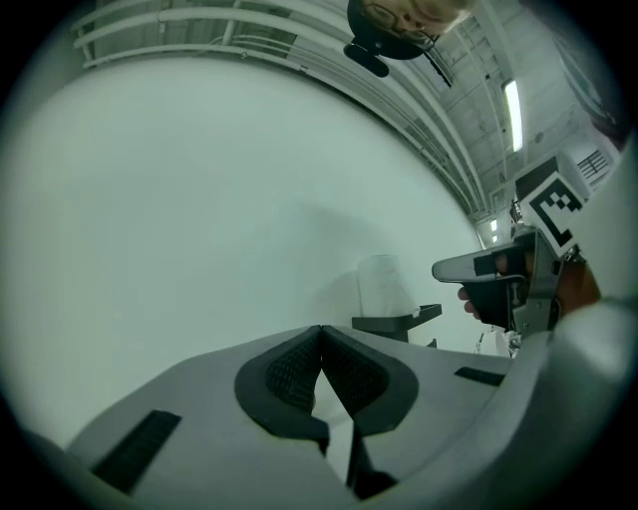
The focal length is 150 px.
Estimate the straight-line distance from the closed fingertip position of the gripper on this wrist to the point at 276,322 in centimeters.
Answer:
12.9

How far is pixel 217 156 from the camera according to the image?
0.810 ft

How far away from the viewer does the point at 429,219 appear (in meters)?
0.69

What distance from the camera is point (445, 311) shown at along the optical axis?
0.47 m

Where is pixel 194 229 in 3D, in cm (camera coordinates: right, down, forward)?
(-19.0, -3.7, 19.3)

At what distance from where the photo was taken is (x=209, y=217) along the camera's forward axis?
208 mm

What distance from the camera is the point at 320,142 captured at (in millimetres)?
438

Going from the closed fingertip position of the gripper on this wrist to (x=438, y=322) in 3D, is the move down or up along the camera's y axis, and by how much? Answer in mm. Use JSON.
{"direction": "down", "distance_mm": 190}

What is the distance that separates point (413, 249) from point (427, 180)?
41.52 inches

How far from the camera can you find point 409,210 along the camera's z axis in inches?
22.76

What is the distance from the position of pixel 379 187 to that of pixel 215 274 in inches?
22.02

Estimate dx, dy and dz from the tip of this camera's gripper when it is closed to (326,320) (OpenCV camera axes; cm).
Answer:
(0.6, 6.2, 13.5)

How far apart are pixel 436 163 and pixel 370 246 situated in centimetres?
206.7

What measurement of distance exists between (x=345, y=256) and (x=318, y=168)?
25.0cm

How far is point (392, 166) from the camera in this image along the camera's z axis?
0.69 meters

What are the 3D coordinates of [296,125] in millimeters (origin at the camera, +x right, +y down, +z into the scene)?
(-73, -437, 418)

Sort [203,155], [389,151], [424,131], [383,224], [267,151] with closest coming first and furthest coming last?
[203,155]
[267,151]
[383,224]
[389,151]
[424,131]

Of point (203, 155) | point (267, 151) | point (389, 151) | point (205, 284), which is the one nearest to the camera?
point (205, 284)

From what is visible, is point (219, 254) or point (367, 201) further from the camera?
point (367, 201)

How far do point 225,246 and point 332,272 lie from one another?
18.9 cm

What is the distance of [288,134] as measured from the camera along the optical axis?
37.7 cm

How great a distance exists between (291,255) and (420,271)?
0.44 m

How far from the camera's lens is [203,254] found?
189mm

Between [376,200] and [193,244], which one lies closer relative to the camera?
[193,244]

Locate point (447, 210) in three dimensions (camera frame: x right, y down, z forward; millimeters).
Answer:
(1164, -386, 1090)

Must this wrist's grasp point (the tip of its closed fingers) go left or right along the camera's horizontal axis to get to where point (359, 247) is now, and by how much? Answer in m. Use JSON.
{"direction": "right", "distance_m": 0.087}

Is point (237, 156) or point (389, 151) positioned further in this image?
point (389, 151)
